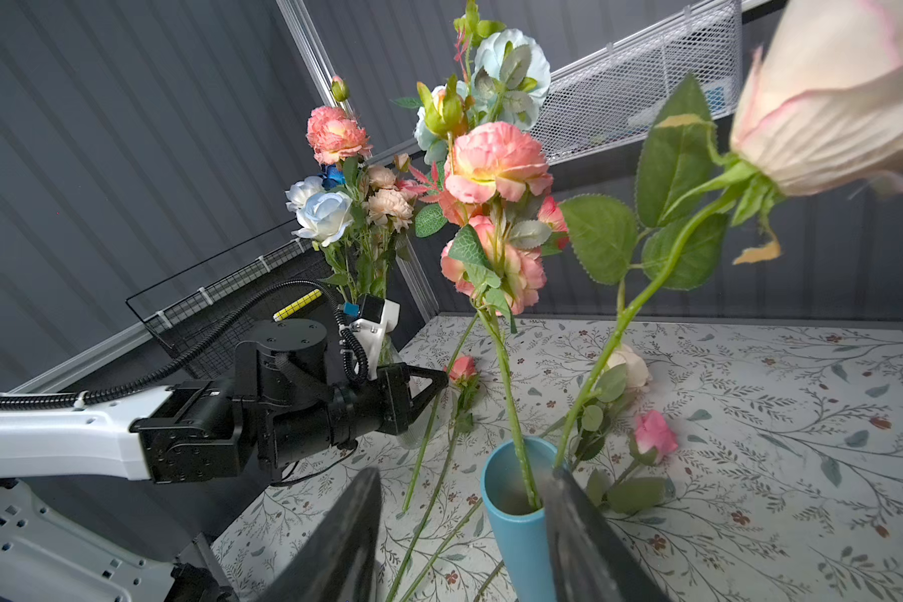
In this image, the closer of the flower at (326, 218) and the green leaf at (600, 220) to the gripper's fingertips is the green leaf.
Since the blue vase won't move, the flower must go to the right in the image to meet it.
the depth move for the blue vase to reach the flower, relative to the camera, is farther
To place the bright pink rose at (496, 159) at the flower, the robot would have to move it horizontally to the left in the image.
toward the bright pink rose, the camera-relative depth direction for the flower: closer
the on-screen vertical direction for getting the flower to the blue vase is down
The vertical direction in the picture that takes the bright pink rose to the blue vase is down.
